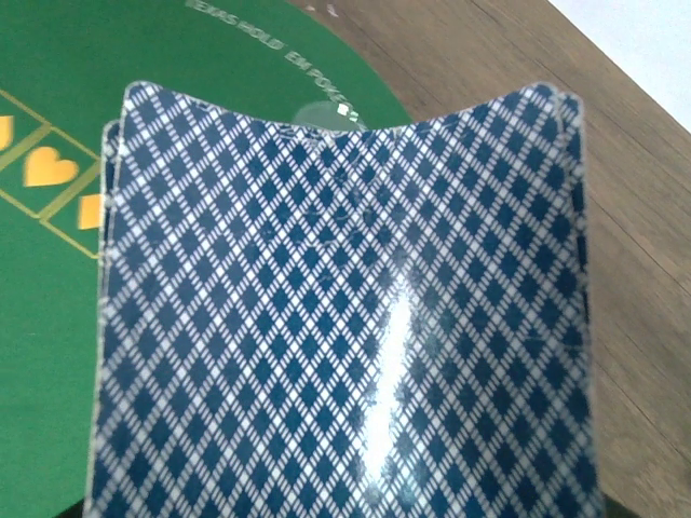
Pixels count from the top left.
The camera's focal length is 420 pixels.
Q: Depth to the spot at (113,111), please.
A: 30.0 cm
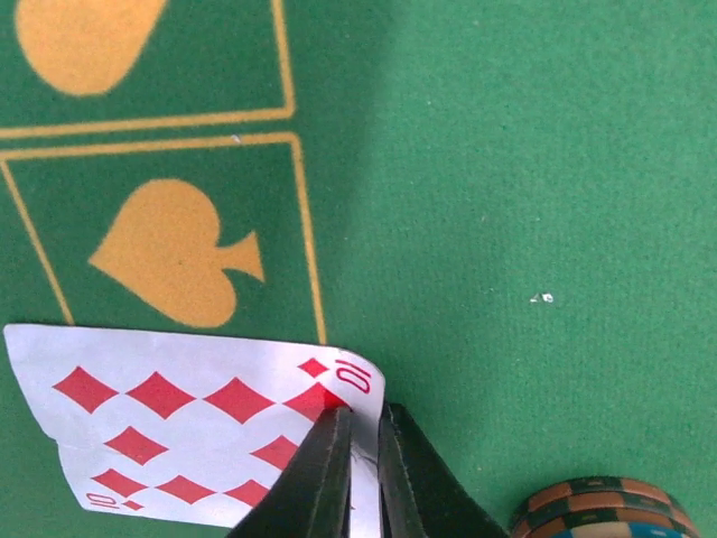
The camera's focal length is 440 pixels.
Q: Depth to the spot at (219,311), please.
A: 8.7 cm
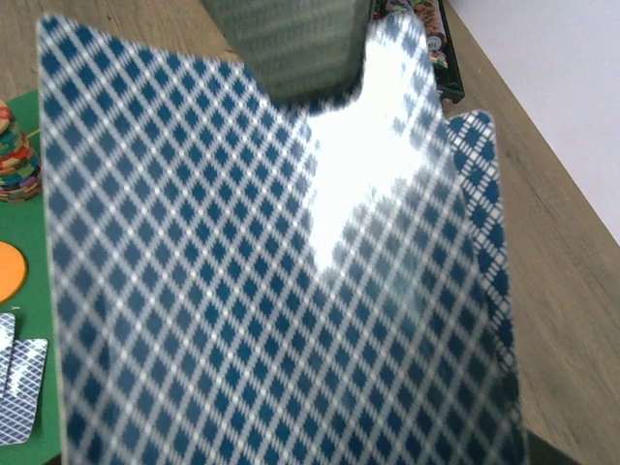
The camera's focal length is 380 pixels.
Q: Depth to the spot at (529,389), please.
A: 35.3 cm
